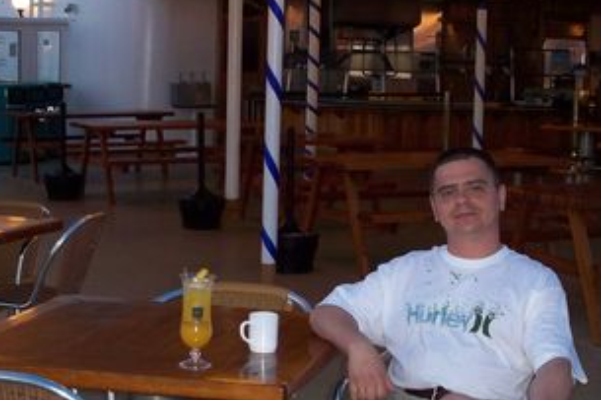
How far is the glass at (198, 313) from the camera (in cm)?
320.9
